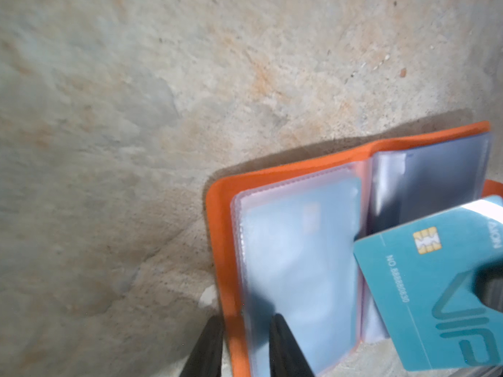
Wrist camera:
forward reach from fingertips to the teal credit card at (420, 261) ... 0.018 metres.
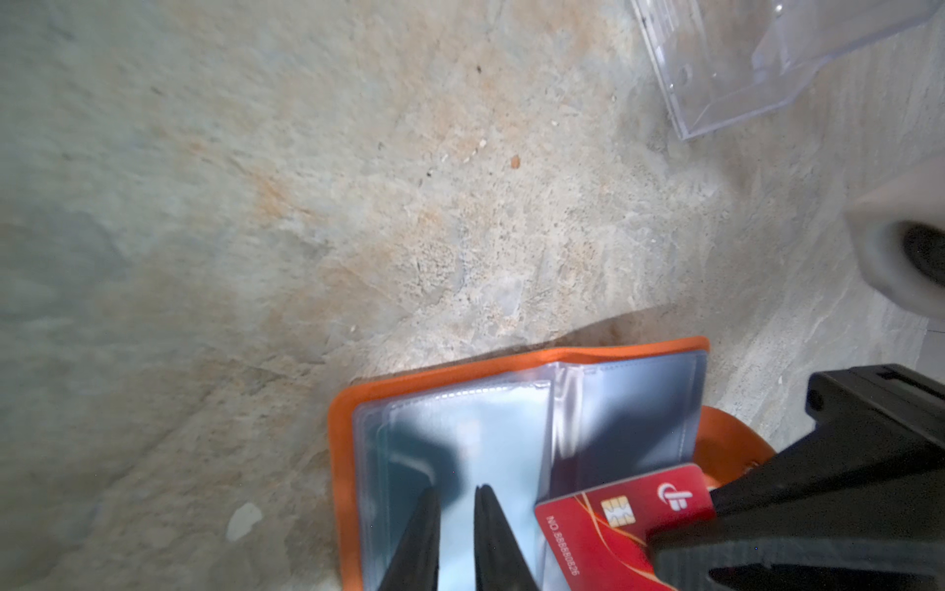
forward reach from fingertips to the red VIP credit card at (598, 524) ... 0.009 metres.
